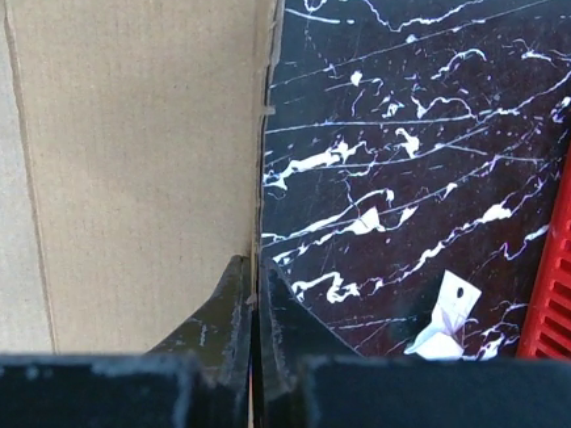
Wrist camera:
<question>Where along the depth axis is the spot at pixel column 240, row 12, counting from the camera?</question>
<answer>Somewhere near 20.7cm.</answer>
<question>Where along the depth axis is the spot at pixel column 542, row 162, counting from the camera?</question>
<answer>Somewhere near 34.8cm.</answer>
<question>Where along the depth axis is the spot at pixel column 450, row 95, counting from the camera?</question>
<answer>Somewhere near 28.4cm.</answer>
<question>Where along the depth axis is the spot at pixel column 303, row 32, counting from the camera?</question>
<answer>Somewhere near 22.4cm.</answer>
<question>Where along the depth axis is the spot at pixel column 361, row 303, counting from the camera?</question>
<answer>Somewhere near 30.8cm.</answer>
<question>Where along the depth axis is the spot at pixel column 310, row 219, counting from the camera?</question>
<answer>Somewhere near 26.5cm.</answer>
